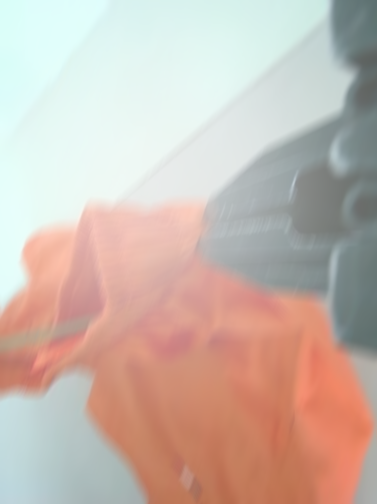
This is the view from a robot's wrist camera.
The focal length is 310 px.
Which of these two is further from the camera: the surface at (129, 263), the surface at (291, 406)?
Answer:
The surface at (291, 406), I'd say.
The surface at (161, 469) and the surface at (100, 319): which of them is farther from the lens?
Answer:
That would be the surface at (161, 469).
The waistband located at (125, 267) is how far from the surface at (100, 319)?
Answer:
Approximately 23 mm.
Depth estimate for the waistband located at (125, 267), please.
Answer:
Somewhere near 92 mm.
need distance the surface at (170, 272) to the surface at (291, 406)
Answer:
Looks like 163 mm.
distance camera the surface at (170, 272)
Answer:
Looks like 98 mm.
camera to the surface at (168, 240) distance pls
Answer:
Depth: 94 mm.
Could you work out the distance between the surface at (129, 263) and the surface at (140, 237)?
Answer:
roughly 8 mm
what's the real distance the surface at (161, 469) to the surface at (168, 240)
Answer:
About 251 mm apart.
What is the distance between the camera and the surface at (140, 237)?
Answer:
Somewhere near 93 mm.
